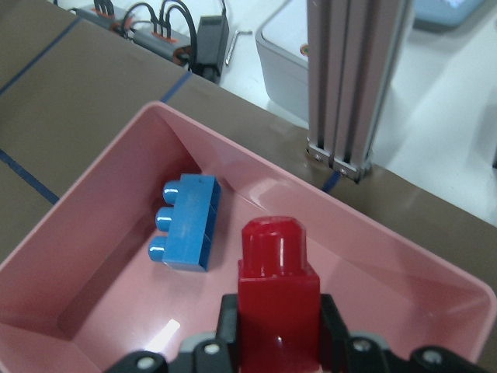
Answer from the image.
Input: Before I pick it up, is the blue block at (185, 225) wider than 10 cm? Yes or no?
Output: no
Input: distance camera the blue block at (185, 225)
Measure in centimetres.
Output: about 36.0 cm
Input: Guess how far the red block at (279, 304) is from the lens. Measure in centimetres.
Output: about 12.9 cm
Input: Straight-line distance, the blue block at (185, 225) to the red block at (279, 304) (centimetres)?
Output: about 24.3 cm
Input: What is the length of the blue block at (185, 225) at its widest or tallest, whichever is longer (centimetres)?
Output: about 9.9 cm
